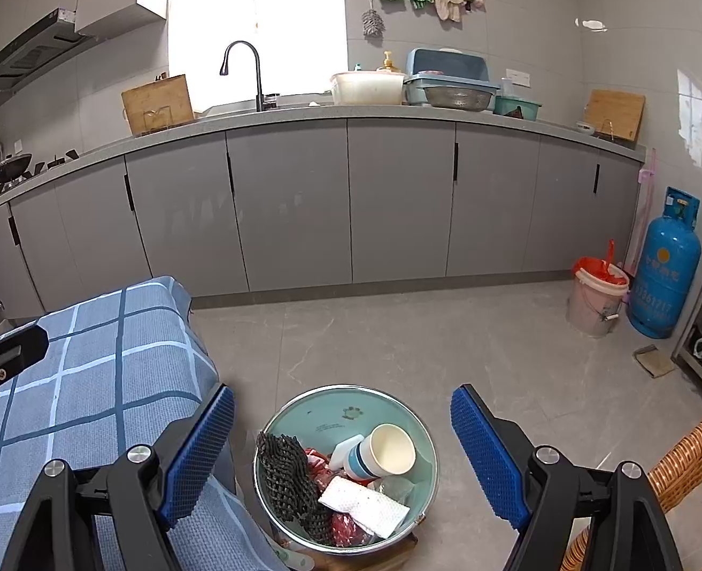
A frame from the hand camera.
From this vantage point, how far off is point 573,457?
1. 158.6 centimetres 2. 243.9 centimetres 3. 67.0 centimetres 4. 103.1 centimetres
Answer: 3
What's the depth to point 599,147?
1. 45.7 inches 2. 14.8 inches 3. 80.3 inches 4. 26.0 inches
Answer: 1
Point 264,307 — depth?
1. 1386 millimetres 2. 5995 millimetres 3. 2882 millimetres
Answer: 1
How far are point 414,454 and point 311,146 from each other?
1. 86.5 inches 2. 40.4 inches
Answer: 2
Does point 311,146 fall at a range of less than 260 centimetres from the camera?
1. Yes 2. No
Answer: 1
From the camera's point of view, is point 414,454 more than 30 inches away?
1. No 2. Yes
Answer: 1
